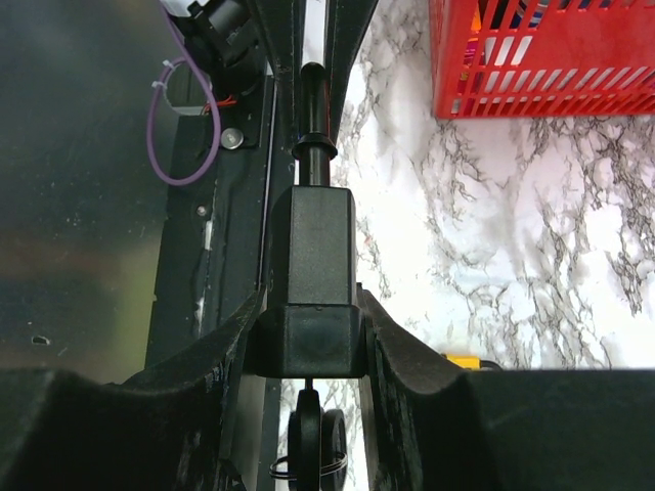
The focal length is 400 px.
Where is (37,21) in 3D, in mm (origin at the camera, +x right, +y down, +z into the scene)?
(-443, -342, 602)

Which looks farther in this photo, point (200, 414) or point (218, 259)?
point (218, 259)

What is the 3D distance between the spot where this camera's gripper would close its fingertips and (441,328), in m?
0.323

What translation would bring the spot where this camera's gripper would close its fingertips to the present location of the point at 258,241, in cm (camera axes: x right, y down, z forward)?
(-8.0, -2.7, 33.4)

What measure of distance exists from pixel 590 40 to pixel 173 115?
0.475 m

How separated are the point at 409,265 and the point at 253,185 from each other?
21.5cm

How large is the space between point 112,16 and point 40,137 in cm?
21.1

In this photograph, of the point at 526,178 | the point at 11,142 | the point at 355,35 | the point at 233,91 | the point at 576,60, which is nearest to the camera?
the point at 355,35

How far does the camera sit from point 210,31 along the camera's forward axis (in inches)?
15.88

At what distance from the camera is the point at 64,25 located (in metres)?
0.595

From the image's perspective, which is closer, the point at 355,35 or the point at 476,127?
the point at 355,35

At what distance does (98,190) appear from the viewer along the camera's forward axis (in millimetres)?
519

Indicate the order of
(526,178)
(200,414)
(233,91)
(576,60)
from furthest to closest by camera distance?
(233,91) → (526,178) → (576,60) → (200,414)

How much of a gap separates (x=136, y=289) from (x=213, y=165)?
0.586 feet

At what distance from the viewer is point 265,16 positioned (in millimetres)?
119

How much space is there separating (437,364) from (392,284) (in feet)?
1.242

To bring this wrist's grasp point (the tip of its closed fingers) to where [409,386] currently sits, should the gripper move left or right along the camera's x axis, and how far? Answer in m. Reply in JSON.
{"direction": "right", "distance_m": 0.019}

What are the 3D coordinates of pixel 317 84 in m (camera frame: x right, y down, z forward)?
(-0.004, -0.052, 0.127)

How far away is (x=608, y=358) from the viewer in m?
0.415

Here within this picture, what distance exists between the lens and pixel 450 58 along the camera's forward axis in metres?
0.373

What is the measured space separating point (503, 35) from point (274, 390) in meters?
0.409

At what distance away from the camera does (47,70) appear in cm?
57.7

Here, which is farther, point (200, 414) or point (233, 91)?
point (233, 91)

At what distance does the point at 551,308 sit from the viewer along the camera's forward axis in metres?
0.433

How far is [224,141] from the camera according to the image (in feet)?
1.684

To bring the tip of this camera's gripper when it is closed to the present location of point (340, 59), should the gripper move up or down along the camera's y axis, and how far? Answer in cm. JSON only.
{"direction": "up", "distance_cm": 8.1}

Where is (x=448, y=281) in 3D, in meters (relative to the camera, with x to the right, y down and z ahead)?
(0.133, 0.038, 0.450)
